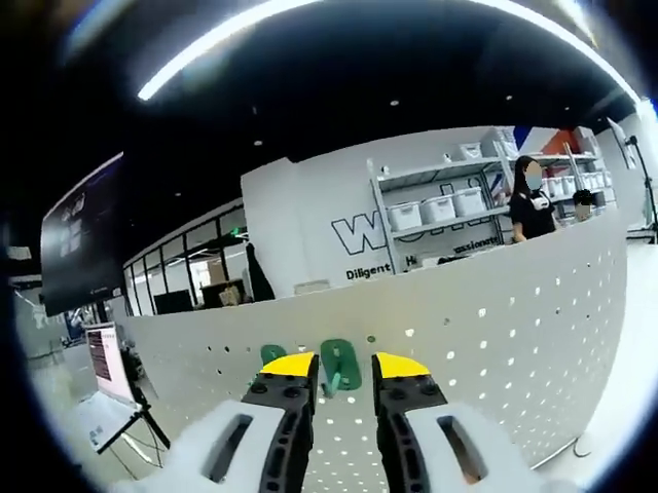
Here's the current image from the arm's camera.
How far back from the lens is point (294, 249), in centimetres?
259.7 centimetres
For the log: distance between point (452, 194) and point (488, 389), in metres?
2.271 metres
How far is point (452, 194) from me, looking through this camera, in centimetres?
200.7 centimetres
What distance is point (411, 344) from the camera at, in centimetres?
13.0 centimetres
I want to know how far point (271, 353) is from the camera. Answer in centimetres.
15.0 centimetres
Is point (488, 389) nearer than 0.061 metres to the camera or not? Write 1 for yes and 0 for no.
0
